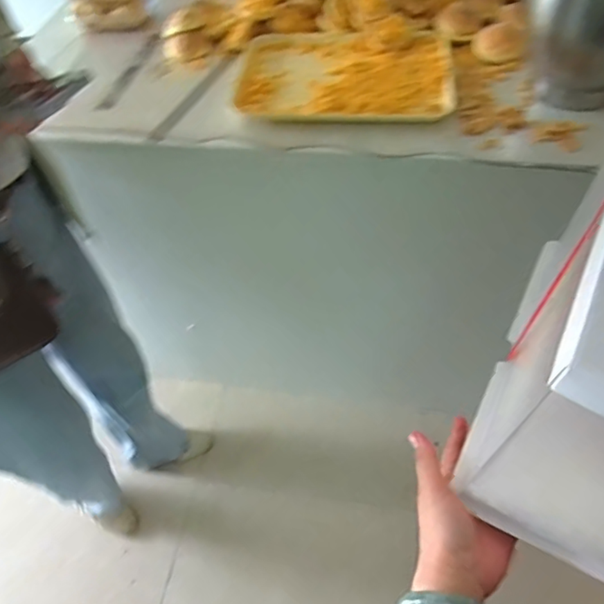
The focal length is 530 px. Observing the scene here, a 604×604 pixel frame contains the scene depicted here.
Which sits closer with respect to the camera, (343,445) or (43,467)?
(43,467)

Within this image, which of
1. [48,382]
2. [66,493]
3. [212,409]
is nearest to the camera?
[48,382]

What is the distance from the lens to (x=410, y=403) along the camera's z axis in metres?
1.511

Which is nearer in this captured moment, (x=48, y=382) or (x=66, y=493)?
(x=48, y=382)

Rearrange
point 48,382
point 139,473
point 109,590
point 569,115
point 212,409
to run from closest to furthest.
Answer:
point 569,115 → point 48,382 → point 109,590 → point 139,473 → point 212,409

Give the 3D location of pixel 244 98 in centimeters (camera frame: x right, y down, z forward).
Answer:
(-10.3, -36.1, 94.1)

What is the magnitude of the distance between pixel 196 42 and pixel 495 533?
3.321 feet

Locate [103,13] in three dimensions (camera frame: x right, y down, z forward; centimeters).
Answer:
(-43.0, -62.5, 114.7)

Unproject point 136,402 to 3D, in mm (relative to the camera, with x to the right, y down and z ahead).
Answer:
(-406, 245, 1298)

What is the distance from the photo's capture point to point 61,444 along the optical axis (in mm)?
1062

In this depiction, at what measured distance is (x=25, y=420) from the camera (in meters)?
0.956

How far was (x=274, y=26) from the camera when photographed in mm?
1043

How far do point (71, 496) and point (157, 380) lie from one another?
20.01 inches

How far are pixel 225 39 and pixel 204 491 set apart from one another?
1.132 metres

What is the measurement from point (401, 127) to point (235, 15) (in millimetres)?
430

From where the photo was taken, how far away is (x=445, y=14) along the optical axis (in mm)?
971

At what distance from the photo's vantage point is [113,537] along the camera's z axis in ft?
4.663

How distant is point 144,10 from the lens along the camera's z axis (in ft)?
3.832

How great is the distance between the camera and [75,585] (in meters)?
1.358

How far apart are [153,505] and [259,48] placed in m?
1.188

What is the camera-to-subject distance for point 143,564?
1.367 m

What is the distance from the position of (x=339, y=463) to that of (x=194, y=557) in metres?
0.511
